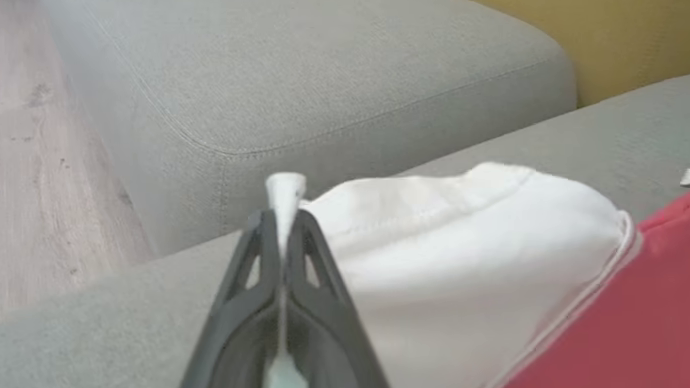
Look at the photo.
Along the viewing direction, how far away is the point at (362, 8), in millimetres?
666

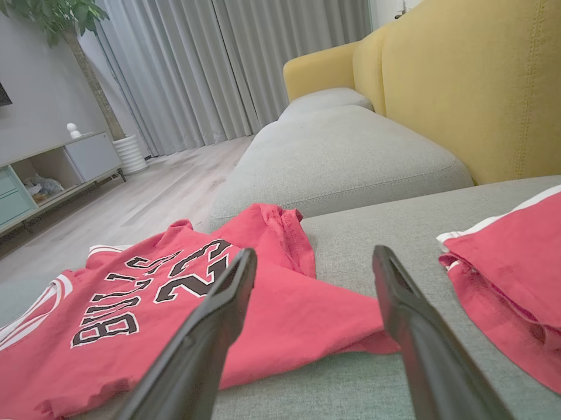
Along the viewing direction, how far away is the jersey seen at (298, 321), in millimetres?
190

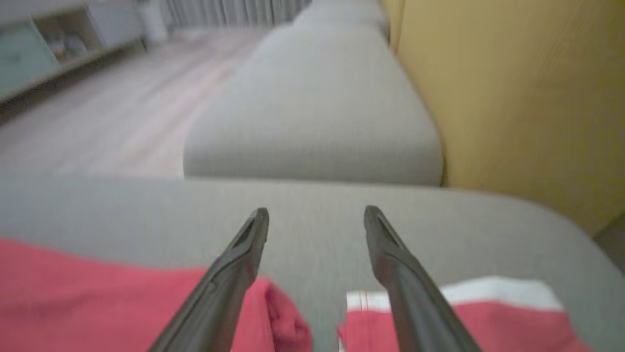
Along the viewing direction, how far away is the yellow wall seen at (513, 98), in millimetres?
330

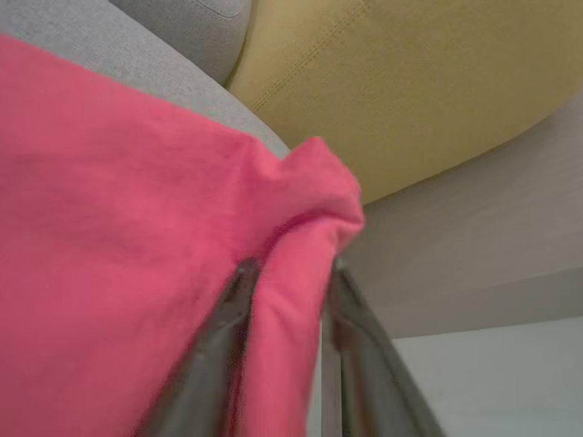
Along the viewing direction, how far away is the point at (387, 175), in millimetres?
471

